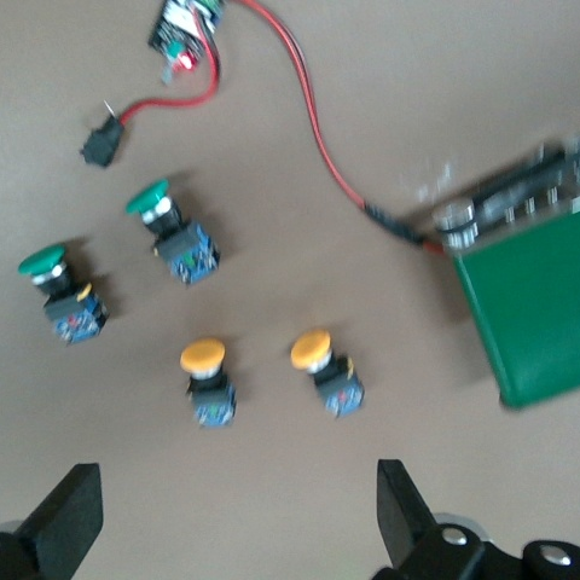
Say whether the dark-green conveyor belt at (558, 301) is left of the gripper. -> No.
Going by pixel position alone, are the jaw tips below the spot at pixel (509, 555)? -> No.
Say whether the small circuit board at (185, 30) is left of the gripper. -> Yes.
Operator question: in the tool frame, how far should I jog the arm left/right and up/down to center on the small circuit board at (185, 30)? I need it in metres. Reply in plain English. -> To center the small circuit board at (185, 30) on the tool axis, the gripper moves 0.048 m left and 0.226 m up.
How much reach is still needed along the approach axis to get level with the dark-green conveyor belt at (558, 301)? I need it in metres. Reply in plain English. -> Counting only the direction the gripper points, the dark-green conveyor belt at (558, 301) is ahead of the jaw tips by 0.173 m.
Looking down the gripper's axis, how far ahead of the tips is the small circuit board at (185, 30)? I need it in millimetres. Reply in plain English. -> The forward offset of the small circuit board at (185, 30) from the gripper's fingertips along the tool axis is 168 mm.
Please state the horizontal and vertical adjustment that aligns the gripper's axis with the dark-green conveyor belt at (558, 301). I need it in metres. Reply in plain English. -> The sideways and vertical offset from the gripper's axis to the dark-green conveyor belt at (558, 301) is 0.215 m right and 0.043 m up.
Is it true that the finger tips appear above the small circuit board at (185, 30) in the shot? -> No.
